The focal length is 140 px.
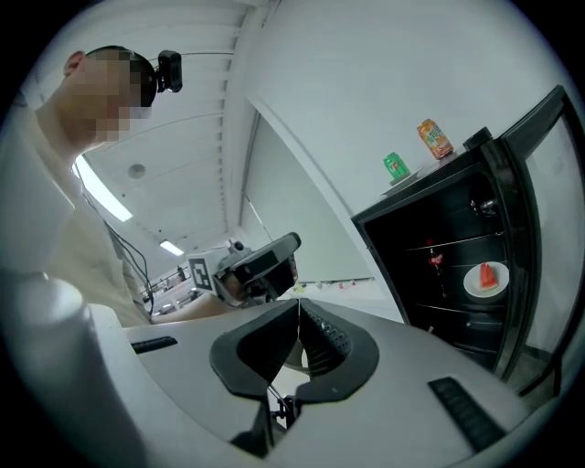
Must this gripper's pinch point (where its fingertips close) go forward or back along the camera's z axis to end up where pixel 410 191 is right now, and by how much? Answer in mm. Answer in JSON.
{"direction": "forward", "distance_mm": 110}

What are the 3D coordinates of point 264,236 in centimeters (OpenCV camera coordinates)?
(-67.2, 5.8, 260.5)

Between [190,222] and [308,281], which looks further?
[190,222]

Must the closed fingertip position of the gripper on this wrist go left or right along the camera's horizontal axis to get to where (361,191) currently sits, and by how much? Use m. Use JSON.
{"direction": "right", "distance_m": 0.343}

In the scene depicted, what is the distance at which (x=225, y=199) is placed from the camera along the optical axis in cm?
277.3

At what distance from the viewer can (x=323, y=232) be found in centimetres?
133.3

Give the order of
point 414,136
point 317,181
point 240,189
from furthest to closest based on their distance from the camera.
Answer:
point 240,189
point 317,181
point 414,136

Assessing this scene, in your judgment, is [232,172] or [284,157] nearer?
[284,157]

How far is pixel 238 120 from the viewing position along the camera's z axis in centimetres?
126.6

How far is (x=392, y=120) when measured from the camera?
423mm

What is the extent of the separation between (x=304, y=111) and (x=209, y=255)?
972 millimetres

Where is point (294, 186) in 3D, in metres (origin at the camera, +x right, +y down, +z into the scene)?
(-0.050, -0.465, 1.350)

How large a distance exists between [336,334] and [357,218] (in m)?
0.371

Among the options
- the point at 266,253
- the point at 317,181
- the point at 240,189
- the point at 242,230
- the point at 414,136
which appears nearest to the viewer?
the point at 266,253

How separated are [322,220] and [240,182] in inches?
73.13

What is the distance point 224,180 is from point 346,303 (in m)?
2.709

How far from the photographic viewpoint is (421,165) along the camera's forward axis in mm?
427

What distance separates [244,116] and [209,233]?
3359 millimetres

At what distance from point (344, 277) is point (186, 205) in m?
2.937

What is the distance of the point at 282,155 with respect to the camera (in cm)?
127.6

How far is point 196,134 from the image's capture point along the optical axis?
51.53 inches

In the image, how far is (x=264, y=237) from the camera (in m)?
2.619

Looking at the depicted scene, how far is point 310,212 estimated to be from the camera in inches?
52.87

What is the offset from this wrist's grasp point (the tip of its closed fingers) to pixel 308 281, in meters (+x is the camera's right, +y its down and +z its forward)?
(0.139, 0.674, 1.937)

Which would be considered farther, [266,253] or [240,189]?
[240,189]

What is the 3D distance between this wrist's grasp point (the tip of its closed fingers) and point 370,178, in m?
0.723

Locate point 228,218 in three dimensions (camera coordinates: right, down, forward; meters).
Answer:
(-1.869, -0.380, 3.422)
